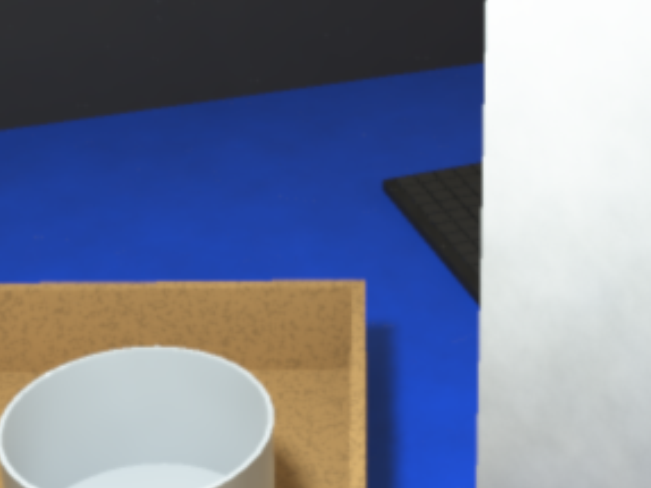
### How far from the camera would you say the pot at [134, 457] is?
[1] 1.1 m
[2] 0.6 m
1

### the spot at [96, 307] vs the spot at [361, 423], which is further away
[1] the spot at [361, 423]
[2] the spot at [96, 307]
2

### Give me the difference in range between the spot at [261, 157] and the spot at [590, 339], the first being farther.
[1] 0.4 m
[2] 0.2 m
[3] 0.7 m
3

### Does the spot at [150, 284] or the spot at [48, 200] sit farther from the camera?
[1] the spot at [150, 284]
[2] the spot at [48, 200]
2

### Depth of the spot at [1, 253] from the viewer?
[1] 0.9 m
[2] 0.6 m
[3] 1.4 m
3

